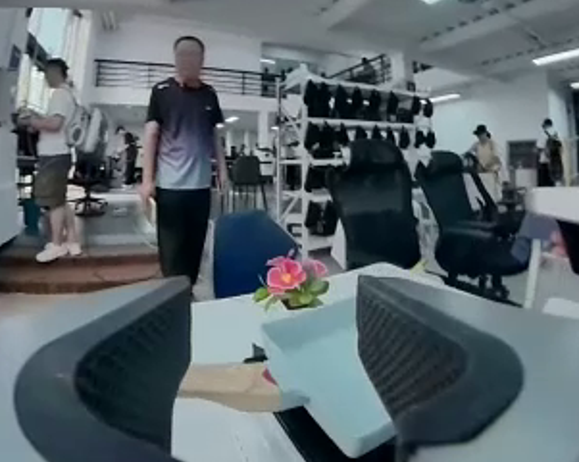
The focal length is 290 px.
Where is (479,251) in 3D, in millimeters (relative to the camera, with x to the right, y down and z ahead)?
(1064, 168, 1547)

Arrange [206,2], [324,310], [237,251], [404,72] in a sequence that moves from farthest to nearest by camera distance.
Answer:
[404,72], [206,2], [237,251], [324,310]

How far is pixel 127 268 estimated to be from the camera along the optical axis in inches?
97.68

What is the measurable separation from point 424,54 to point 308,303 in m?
4.58

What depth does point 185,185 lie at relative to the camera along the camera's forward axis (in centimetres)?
167.4

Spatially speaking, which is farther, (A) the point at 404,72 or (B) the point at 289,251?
(A) the point at 404,72

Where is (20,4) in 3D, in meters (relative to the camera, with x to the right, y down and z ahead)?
(-2.827, -2.058, 1.655)

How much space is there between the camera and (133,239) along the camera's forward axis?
2.94 metres

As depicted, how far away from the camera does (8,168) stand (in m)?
2.02

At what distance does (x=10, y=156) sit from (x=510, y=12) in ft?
19.25

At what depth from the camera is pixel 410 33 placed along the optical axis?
3.35 m

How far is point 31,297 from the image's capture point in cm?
190.7

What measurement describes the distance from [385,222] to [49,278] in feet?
8.31

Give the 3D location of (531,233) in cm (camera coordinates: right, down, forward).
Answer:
(112.1, 8.8, 118.7)

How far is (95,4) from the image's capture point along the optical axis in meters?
1.96

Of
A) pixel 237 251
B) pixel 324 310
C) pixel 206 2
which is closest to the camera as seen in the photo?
pixel 324 310

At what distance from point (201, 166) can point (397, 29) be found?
357.5 cm

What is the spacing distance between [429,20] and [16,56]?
5593 millimetres

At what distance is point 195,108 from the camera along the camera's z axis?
5.024 ft

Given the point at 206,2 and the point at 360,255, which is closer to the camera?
the point at 360,255

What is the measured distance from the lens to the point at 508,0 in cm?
229.0

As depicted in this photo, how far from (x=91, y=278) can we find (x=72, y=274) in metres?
0.18

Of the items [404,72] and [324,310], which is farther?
[404,72]
